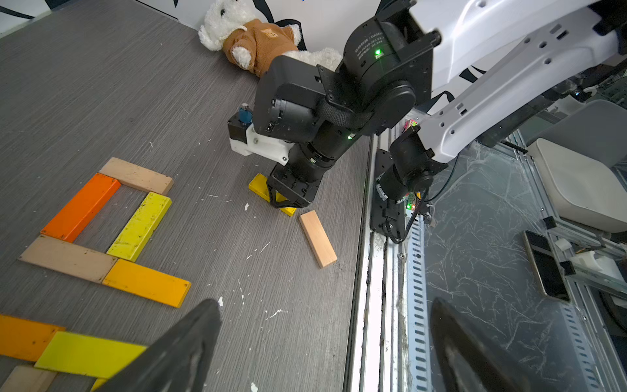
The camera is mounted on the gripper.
[INFO] the loose tan block near (318, 239) z distance from camera: 0.37 meters
[INFO] range to the metal rail near (373, 271): 0.38 meters
[INFO] pixel (109, 221) depth estimate: 0.31 meters
[INFO] less depth (pixel (572, 341) vs pixel (67, 225)): Pixel (67, 225)
[INFO] pixel (223, 248) z-depth: 0.33 meters
